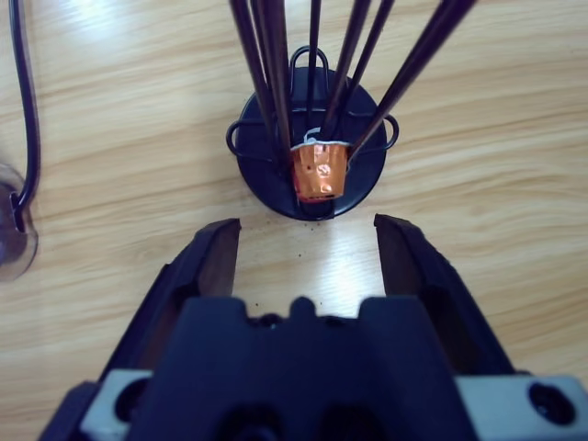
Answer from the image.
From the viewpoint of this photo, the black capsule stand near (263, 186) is 0.201m away.
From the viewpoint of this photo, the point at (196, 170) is 0.206m away.
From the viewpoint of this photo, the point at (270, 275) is 0.209m away.
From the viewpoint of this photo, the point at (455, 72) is 0.208m away.
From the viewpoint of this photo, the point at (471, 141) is 0.210m away.
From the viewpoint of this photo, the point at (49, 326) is 0.205m away.
